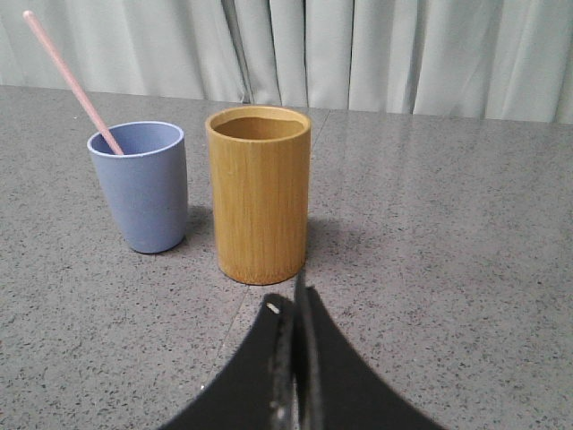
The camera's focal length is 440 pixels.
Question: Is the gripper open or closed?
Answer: It looks closed

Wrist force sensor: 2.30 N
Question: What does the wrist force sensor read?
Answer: The wrist force sensor reads 2.30 N.

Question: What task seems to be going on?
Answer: Possibly moving a stick between cups

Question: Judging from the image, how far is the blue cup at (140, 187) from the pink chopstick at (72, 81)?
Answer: 10.5 cm

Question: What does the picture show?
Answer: A blue cup holding a pink stick stands beside a tan, wood-like cup on a speckled gray surface, with a dark gripper at the bottom and a pale curtain behind.

